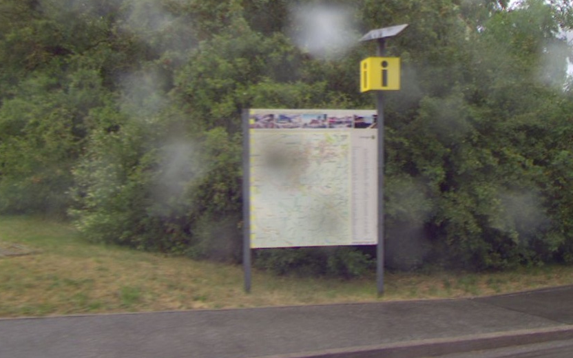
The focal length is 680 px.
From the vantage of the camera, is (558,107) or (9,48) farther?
(9,48)

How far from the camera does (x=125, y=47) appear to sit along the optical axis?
51.5 ft

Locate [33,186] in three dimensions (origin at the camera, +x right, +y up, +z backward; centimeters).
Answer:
(-471, -15, -1261)

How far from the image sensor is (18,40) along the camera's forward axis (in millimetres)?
14553

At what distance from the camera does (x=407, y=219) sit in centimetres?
921

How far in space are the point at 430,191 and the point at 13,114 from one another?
8.71 metres

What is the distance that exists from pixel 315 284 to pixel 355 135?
1852mm

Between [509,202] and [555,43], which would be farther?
[555,43]

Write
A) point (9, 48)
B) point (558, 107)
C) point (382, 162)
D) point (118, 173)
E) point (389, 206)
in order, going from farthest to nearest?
1. point (9, 48)
2. point (558, 107)
3. point (118, 173)
4. point (382, 162)
5. point (389, 206)

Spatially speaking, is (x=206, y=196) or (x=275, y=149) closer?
(x=275, y=149)

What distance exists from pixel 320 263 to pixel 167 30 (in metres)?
4.72

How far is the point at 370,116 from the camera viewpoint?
783 centimetres

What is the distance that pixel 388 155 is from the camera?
9.01 metres

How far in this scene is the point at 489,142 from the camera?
9689mm

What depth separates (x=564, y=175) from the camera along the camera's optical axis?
10014 millimetres

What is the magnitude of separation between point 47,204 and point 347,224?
23.3 ft

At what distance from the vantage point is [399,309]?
9491 mm

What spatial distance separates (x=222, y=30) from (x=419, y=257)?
14.4ft

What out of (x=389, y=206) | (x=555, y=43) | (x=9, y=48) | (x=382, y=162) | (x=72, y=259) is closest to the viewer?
(x=72, y=259)

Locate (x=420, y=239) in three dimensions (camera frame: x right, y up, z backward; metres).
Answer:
(1.96, -0.85, -9.92)

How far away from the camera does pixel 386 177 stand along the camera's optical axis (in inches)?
345

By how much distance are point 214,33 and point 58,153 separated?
3.90m

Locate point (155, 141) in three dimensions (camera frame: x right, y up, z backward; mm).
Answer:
(-1903, 523, -9894)
